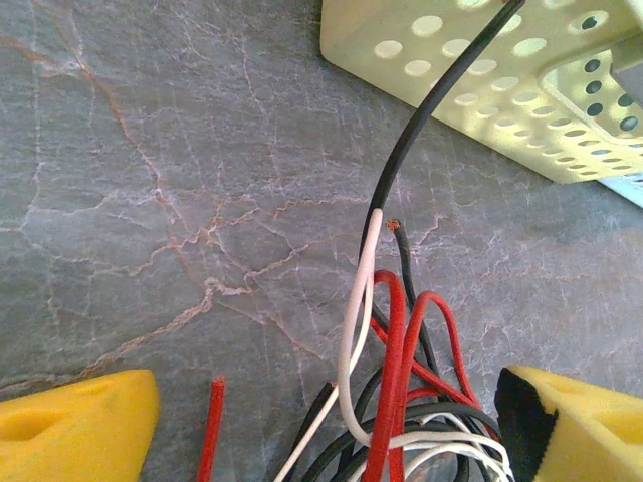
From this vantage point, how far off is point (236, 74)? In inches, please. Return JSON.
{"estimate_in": 4.9}
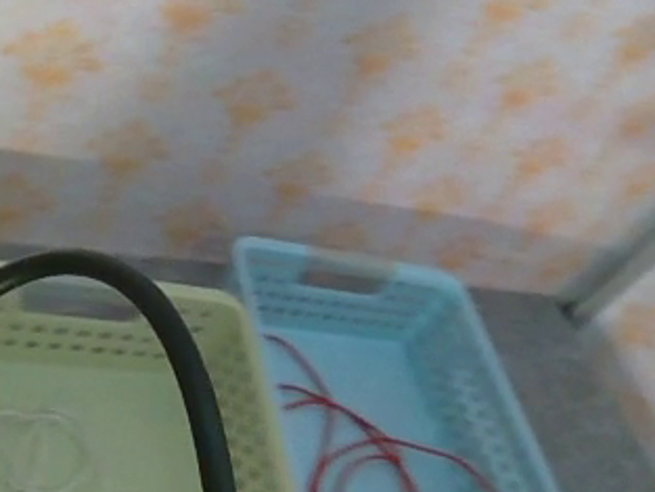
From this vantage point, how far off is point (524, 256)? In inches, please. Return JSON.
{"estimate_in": 33.6}
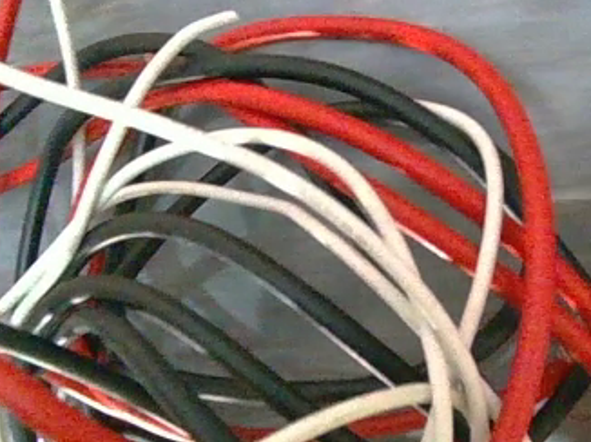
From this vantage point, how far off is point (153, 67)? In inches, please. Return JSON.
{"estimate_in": 4.1}
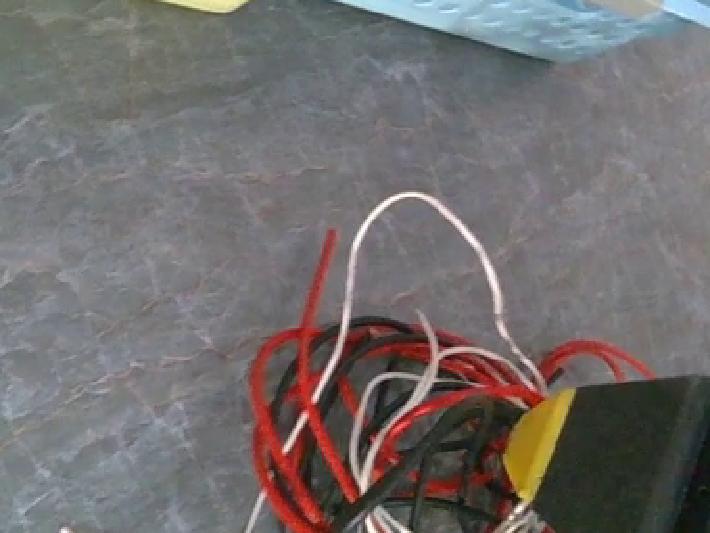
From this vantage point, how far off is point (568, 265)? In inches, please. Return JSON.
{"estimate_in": 15.0}
